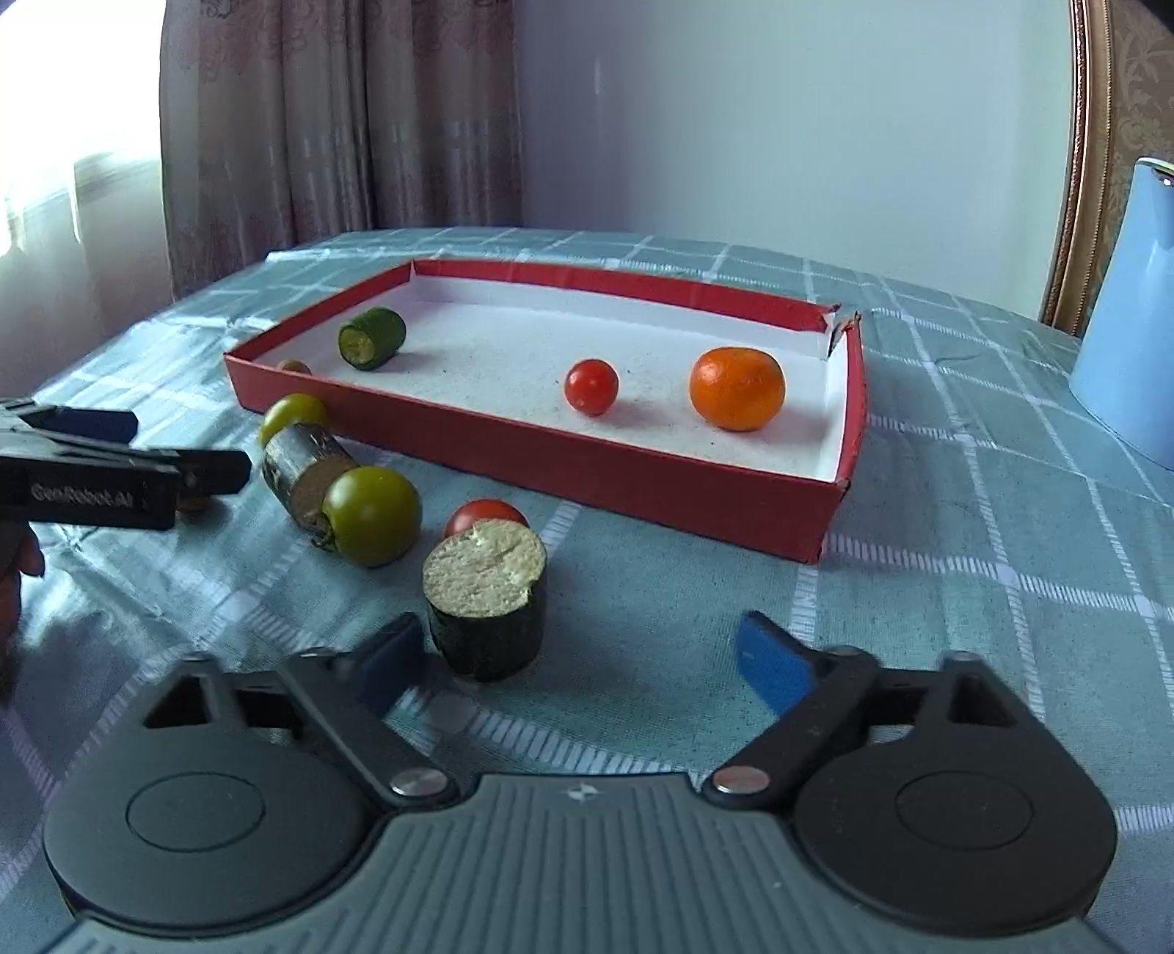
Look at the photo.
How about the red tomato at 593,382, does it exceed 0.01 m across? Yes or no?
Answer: Yes
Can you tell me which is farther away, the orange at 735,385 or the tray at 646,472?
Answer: The orange
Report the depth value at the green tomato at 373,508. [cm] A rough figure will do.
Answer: About 17 cm
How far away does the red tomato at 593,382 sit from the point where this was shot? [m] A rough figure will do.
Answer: About 0.25 m
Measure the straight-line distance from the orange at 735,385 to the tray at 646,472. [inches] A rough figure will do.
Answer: About 3 in
